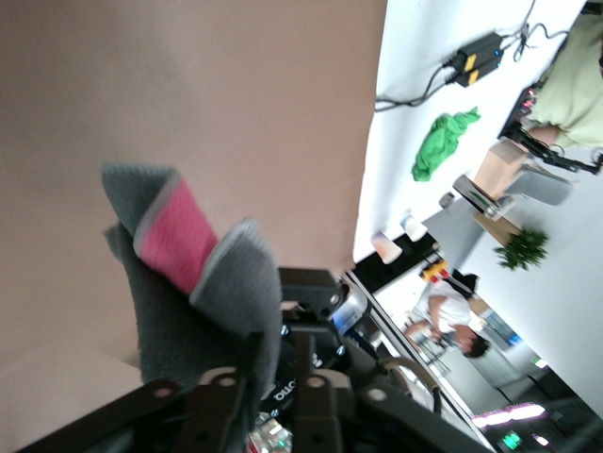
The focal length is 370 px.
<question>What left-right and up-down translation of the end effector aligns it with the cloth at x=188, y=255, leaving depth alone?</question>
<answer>4.3 cm to the left, 5.0 cm up</answer>
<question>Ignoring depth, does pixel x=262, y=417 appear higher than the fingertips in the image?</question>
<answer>no</answer>
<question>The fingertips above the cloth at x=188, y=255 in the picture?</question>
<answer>no</answer>
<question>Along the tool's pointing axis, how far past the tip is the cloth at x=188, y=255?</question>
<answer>1.0 cm</answer>
